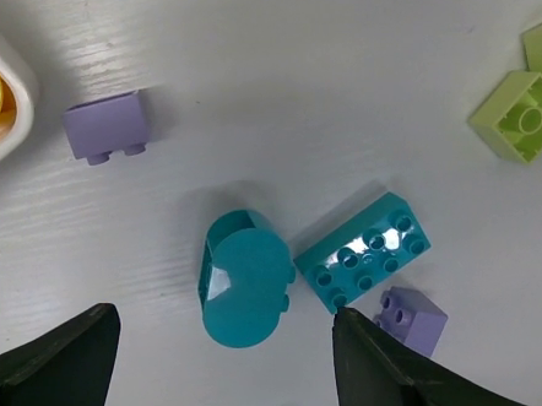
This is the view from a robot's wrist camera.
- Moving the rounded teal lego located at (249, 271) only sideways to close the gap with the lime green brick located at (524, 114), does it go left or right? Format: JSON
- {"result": "right"}
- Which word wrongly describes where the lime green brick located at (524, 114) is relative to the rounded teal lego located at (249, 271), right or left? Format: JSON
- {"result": "left"}
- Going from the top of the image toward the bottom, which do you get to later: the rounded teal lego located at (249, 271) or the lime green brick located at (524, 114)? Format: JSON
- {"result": "the rounded teal lego"}
